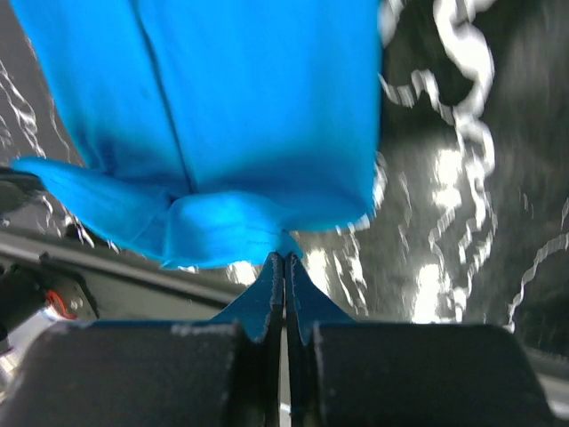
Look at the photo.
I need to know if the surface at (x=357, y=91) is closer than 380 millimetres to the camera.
Yes
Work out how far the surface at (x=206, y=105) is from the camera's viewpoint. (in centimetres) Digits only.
21.1
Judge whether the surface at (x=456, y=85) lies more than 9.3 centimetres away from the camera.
Yes
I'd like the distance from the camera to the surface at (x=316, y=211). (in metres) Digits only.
0.208
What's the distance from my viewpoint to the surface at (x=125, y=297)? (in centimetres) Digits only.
38.1
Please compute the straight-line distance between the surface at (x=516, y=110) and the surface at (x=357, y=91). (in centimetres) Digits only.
7.1
